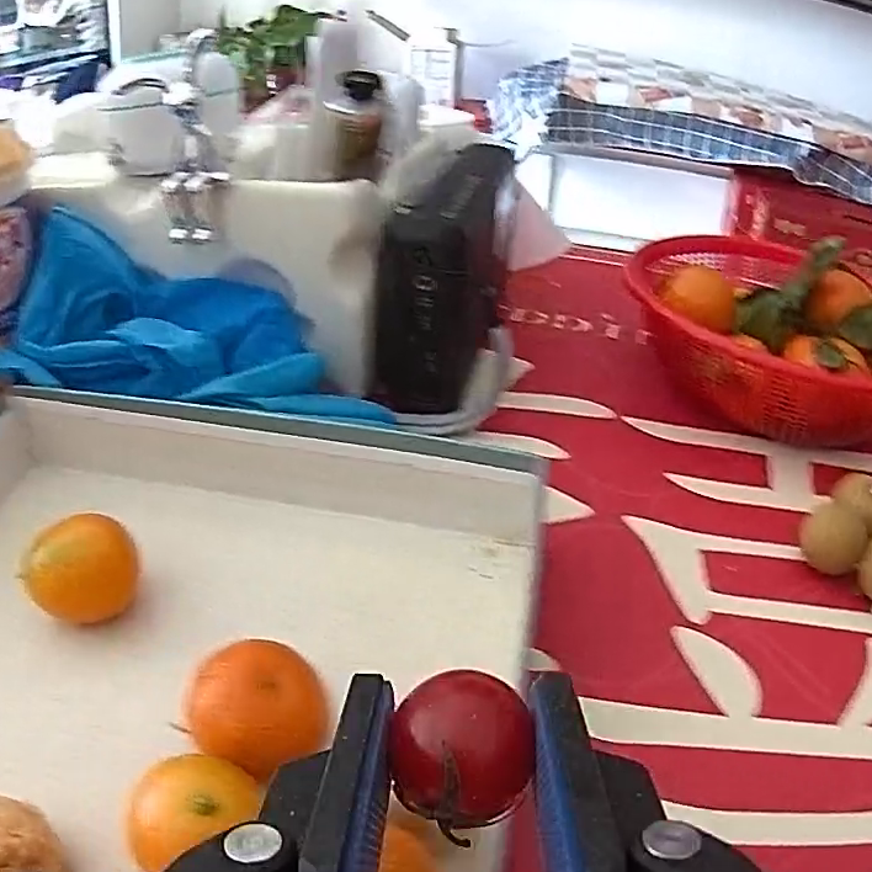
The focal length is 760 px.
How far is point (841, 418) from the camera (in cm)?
28.7
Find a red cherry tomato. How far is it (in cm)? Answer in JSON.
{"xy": [461, 749], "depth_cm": 10.5}
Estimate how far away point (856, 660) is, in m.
0.220
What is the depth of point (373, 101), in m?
0.251
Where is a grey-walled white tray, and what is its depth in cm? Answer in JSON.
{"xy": [280, 482], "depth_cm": 25.7}
